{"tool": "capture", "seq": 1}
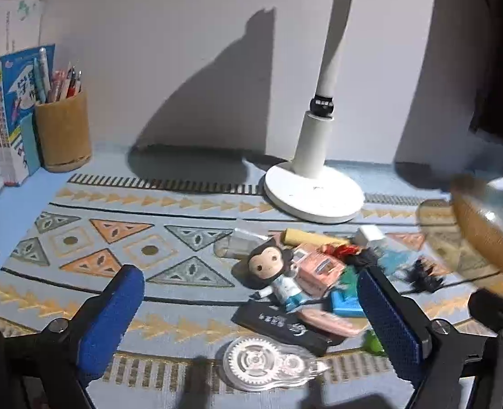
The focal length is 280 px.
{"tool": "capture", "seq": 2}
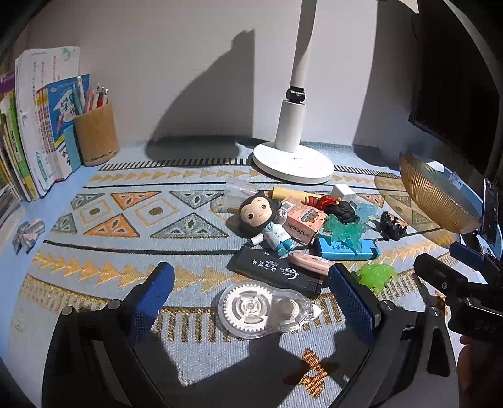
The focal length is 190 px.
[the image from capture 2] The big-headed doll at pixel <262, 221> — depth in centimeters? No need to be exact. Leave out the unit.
19

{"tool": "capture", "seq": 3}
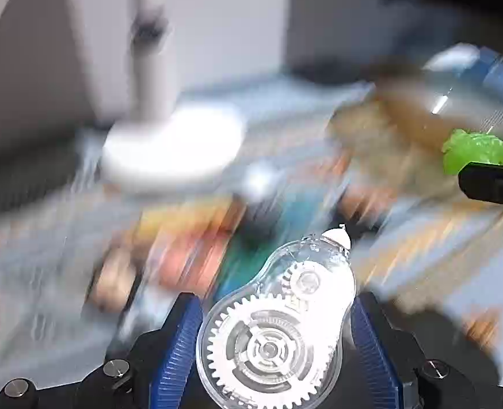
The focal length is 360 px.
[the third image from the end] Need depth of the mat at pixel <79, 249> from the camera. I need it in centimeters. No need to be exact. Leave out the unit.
26

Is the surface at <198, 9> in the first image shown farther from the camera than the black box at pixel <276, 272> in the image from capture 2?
Yes

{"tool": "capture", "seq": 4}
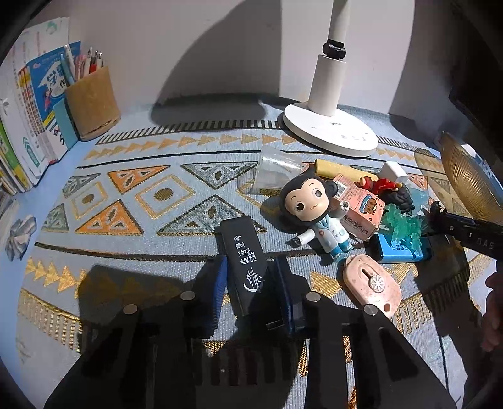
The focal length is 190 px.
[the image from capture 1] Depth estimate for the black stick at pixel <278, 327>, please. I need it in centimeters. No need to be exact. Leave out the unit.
22

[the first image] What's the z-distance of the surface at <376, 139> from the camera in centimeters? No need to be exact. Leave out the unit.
49

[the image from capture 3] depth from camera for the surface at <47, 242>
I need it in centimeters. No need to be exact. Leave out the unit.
28

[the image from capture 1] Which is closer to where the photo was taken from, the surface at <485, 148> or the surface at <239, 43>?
surface at <239, 43>

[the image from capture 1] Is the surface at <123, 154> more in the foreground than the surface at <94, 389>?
No

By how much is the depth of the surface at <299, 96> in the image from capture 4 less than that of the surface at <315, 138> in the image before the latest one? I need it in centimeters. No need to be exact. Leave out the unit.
9

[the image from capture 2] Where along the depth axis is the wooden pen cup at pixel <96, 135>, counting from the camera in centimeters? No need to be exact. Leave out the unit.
28

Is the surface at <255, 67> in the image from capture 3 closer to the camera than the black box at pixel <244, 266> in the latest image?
No

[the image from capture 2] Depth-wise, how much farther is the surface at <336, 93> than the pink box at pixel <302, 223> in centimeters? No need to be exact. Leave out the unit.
16

